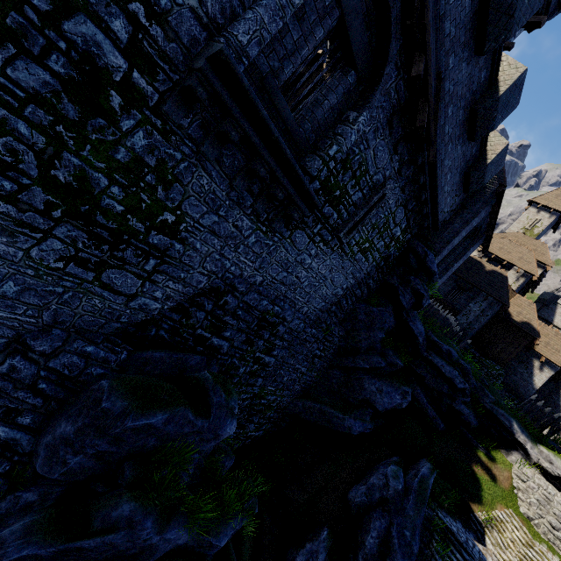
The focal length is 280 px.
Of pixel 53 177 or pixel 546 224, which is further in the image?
pixel 546 224

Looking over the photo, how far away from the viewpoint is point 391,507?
11812mm

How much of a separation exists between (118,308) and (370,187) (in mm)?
8117

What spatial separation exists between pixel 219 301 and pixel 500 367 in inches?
1046

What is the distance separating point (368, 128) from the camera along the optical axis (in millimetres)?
7625

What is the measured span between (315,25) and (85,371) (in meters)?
8.71

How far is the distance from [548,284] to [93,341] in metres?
102

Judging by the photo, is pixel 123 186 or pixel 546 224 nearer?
pixel 123 186

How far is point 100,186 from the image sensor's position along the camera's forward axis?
16.0 ft

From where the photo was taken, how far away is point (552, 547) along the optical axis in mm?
15547

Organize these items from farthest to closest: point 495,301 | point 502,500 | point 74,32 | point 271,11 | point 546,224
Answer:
point 546,224, point 495,301, point 502,500, point 271,11, point 74,32

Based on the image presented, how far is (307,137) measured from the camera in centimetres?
714

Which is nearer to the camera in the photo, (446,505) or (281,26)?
(281,26)

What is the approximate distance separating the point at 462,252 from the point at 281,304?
14.8 meters

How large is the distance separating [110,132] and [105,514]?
6953 millimetres

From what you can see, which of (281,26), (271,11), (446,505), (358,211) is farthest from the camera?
(446,505)

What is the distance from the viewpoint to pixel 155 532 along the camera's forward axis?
576cm

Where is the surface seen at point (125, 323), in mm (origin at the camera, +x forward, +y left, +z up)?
(6918, 3816, -1070)

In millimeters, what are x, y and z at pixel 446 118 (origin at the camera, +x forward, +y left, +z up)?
(8664, -5131, 4995)

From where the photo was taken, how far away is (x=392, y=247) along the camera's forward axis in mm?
12727

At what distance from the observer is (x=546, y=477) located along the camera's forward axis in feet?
56.1

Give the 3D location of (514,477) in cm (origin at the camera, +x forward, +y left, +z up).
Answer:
(1727, -1438, -1211)

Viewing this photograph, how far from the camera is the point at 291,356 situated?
492 inches
